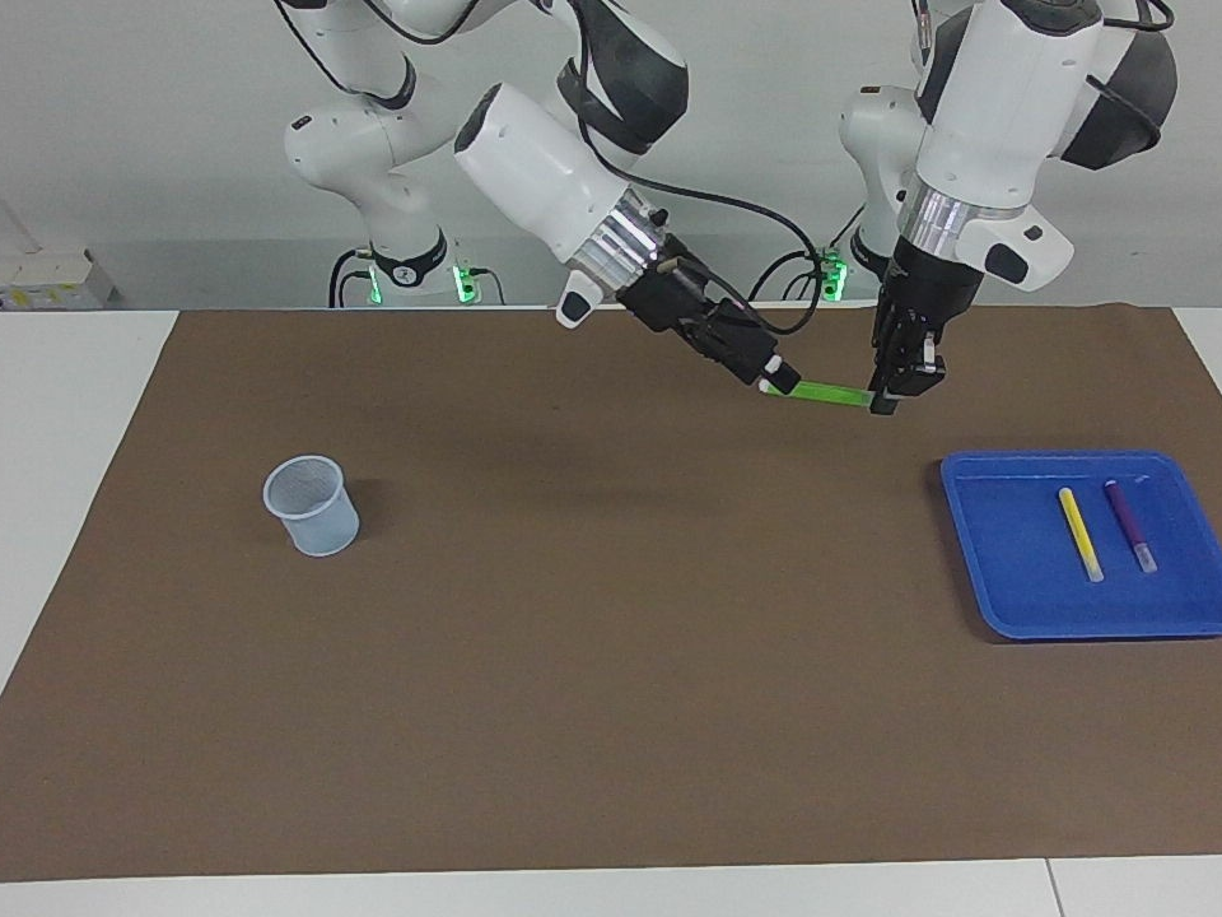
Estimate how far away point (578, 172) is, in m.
0.62
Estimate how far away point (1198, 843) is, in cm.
80.5
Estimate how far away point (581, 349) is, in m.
1.19
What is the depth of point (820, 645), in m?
0.92
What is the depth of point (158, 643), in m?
0.91
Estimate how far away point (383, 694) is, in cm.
88.0
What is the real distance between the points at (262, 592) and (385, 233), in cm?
58.9
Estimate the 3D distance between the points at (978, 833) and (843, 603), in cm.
27.9
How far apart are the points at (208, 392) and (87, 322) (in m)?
0.27
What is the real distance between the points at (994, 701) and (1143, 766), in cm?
16.2
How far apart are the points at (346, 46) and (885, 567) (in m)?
0.93
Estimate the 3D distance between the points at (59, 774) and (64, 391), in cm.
56.8
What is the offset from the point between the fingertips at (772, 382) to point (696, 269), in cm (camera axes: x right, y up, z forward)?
-7.4, 8.9, -6.9
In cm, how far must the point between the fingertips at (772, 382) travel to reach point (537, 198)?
26.9
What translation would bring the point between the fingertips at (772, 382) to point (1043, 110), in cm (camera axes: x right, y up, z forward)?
14.7, 15.8, -21.7
